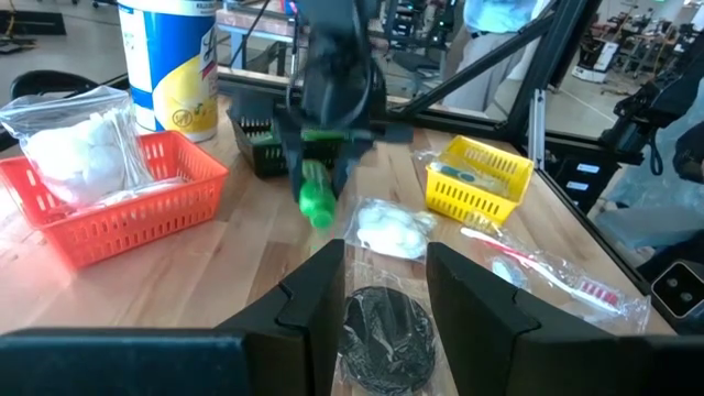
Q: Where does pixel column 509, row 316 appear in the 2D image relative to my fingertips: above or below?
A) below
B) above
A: A) below
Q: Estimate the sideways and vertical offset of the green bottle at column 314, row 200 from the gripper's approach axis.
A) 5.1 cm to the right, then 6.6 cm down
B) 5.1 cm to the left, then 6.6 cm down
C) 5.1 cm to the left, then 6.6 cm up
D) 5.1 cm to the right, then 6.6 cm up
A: B) 5.1 cm to the left, then 6.6 cm down
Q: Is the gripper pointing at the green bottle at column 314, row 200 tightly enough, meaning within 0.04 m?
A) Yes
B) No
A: B) No
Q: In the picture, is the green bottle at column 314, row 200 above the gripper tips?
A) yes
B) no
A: A) yes
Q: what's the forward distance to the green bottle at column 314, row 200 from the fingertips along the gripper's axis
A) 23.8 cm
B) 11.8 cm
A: A) 23.8 cm
